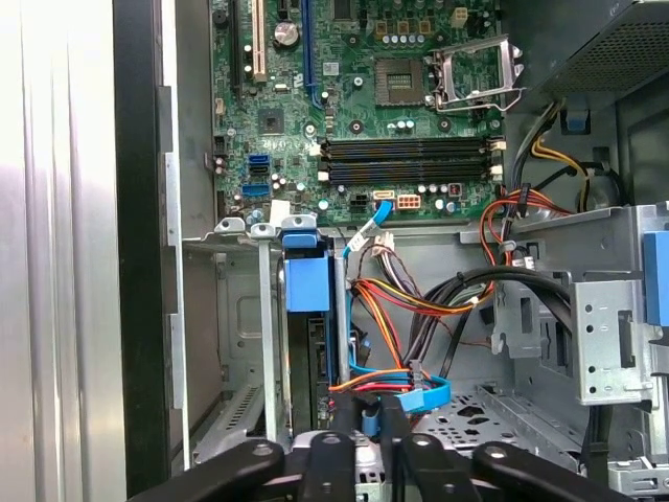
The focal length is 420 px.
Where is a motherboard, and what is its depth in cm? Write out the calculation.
Position in the image: (332, 126)
Edge pixels: (213, 112), (502, 112)
Size in the image = 502 - 213 = 289 px
Actual size ≈ 24.9 cm
Depth = focal length * actual size / size in the image = 420 * 24.9 / 289 = 36.2 cm
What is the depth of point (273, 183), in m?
0.354
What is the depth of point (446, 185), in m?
0.353
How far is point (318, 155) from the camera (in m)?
0.350
